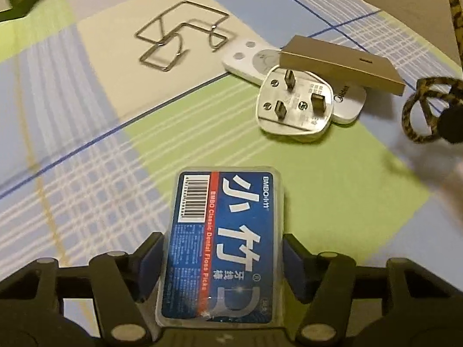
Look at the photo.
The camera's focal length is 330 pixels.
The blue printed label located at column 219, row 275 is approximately 47 mm in width.
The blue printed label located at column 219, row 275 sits 132 mm from the camera.
